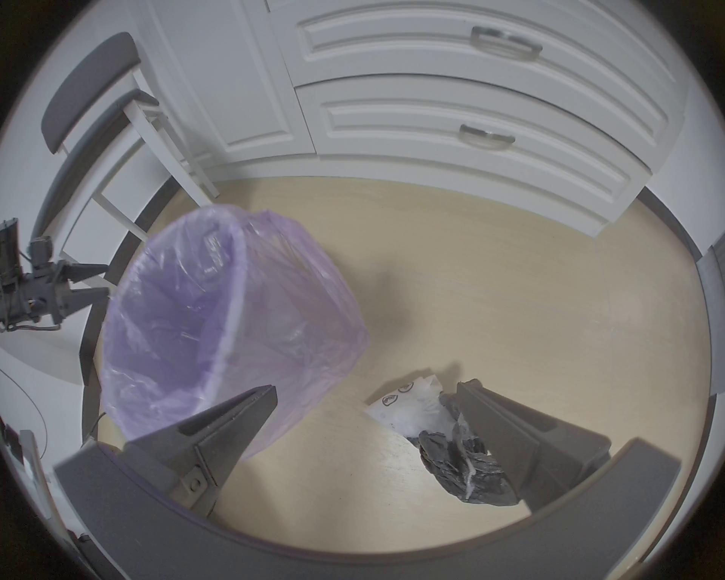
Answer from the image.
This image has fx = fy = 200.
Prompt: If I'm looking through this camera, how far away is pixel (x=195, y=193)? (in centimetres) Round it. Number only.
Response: 31

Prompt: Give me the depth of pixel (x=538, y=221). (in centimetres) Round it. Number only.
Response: 37

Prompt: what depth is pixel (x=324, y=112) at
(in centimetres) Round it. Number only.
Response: 34

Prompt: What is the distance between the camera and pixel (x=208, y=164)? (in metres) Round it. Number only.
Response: 0.57

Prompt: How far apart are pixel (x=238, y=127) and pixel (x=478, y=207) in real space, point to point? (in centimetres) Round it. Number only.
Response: 70

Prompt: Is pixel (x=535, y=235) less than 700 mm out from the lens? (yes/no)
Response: yes

